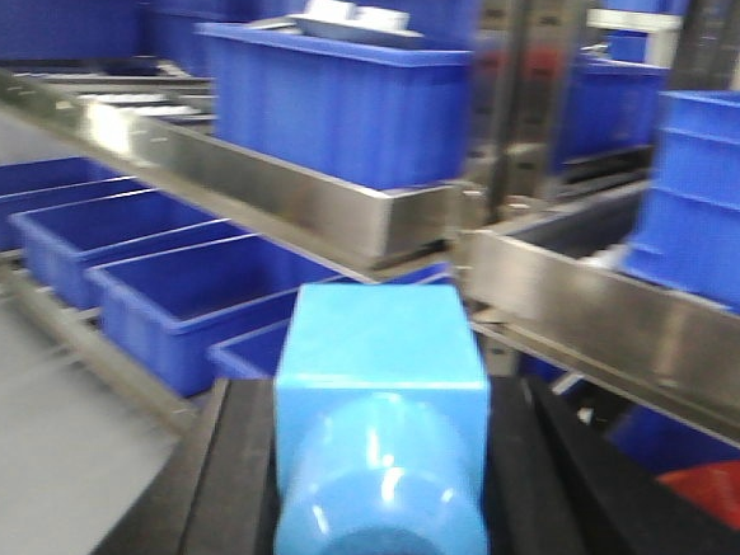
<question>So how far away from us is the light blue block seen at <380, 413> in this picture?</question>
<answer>Maybe 0.093 metres.</answer>
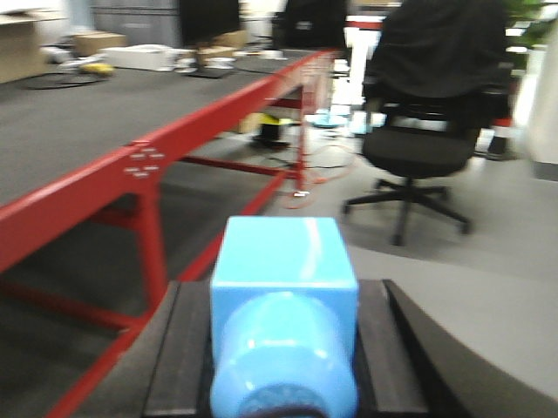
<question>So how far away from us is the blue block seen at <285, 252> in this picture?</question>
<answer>Maybe 0.097 metres.</answer>
